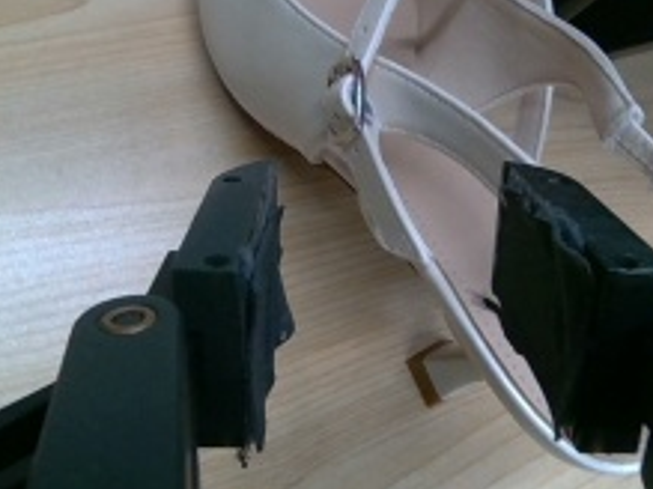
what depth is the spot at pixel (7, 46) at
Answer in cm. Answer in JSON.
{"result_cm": 17.1}

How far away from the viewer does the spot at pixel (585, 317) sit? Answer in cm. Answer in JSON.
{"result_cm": 7.8}

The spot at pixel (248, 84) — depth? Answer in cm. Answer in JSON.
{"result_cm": 17.3}

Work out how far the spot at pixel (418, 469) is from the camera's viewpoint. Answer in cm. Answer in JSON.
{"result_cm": 18.9}

